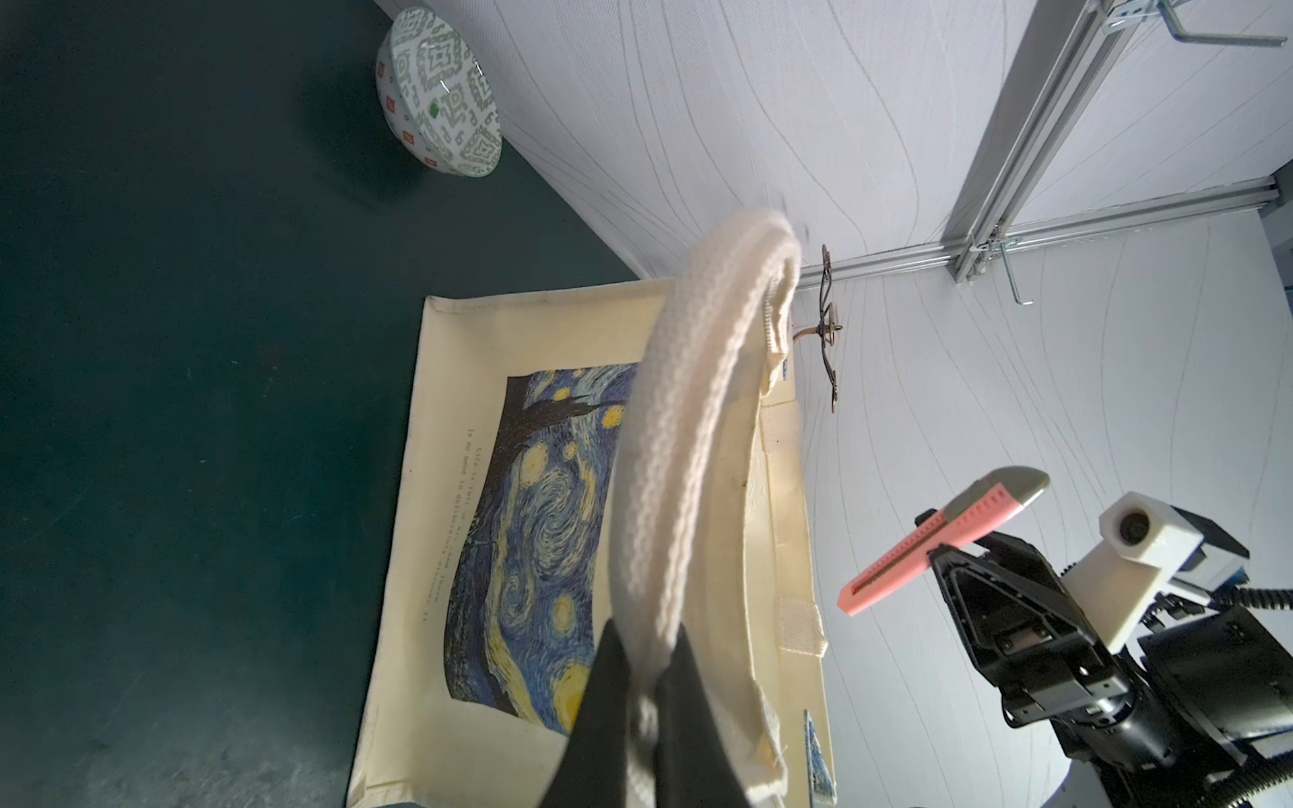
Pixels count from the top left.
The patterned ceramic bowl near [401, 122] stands 42 mm high.
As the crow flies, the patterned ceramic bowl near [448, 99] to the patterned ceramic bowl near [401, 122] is 79 mm.
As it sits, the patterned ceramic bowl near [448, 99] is 48 mm tall.
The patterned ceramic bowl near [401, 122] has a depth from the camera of 349 mm.
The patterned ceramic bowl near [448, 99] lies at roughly 407 mm from the camera.
